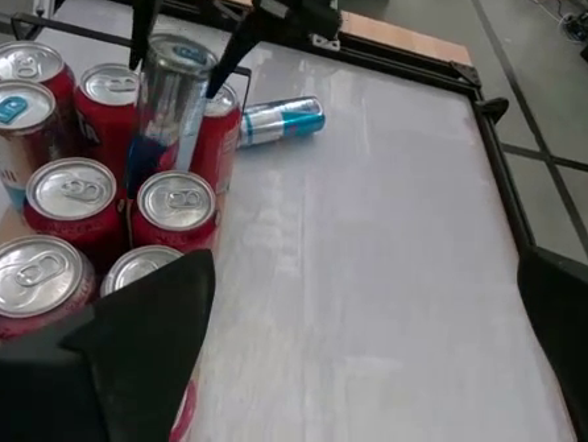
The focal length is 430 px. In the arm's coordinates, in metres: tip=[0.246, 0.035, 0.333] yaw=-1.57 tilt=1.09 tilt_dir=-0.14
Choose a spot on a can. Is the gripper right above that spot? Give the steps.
Can: pixel (173, 106)
Going straight down, the gripper lands: below the image
Offset right in the image ≈ -0.092 m
Offset up in the image ≈ 0.201 m
Image right, in the arm's axes = (cos(yaw), sin(yaw)) = (cos(-1.57), sin(-1.57)) = (0.001, -1.000)
Image up, in the arm's axes = (-sin(yaw), cos(yaw)) = (1.000, 0.001)
Move = offset right × image right + offset up × image up = -0.092 × (0.001, -1.000) + 0.201 × (1.000, 0.001) = (0.201, 0.092) m
Goal = tip + move = (0.246, 0.035) + (0.201, 0.092) = (0.447, 0.127) m
Distance to move = √(0.201² + 0.092²) = 0.221 m
Lined up (within 0.02 m)? 0.221 ≥ 0.02, so no
